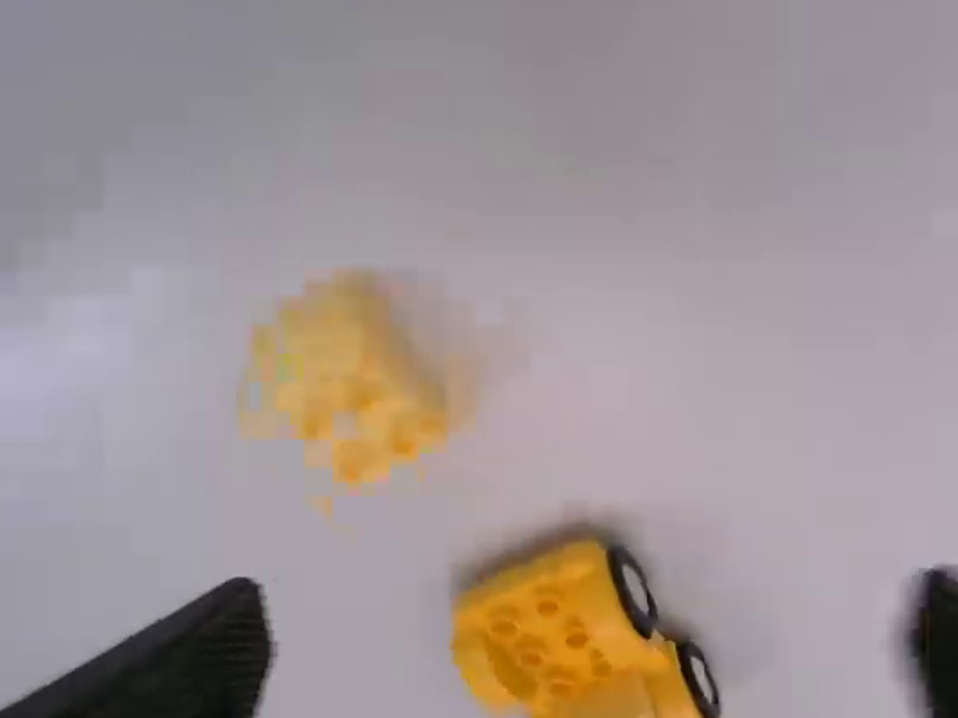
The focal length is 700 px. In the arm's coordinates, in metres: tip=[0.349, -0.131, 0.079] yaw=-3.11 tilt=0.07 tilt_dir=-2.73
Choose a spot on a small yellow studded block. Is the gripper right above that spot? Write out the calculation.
Small yellow studded block: pixel (336, 379)
Spot straight below the gripper: (552, 324)
Gap right in the picture ~ -0.056 m
Gap up in the picture ~ -0.007 m
Picture right, in the arm's axes = (cos(yaw), sin(yaw)) = (cos(-3.11), sin(-3.11)) = (-1.000, -0.032)
Picture up, in the arm's axes = (-sin(yaw), cos(yaw)) = (0.032, -1.000)
Move = gap right * picture right + gap up * picture up = -0.056 * (-1.000, -0.032) + (-0.007) * (0.032, -1.000) = (0.056, 0.009) m
Target = tip + move = (0.349, -0.131) + (0.056, 0.009) = (0.405, -0.122) m
Distance to move = sqrt(0.056**2 + 0.009**2) = 0.057 m
Lined up (within 0.02 m)? 0.057 >= 0.02, so no
